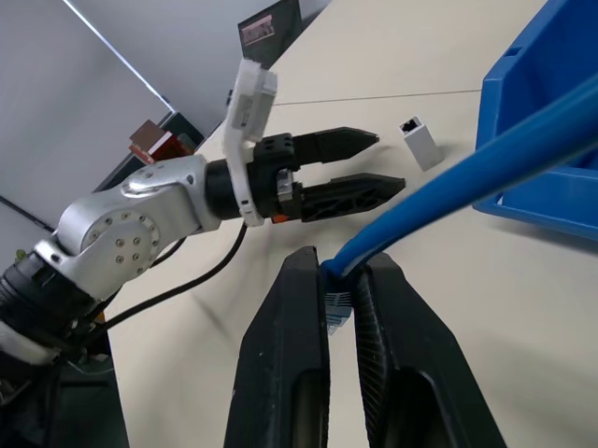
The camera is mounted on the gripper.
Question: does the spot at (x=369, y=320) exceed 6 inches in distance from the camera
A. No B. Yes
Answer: A. No

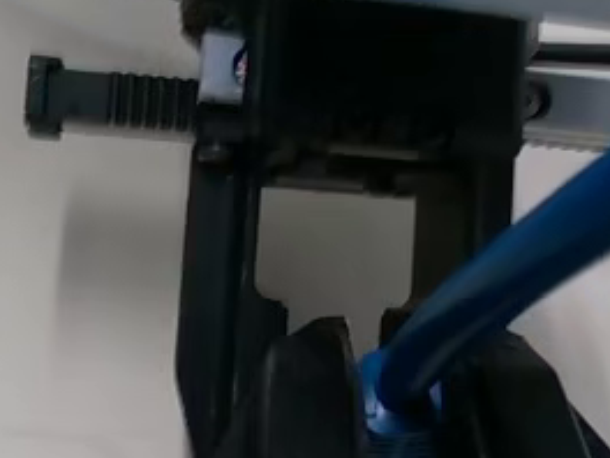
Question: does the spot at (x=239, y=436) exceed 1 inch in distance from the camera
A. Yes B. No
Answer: A. Yes

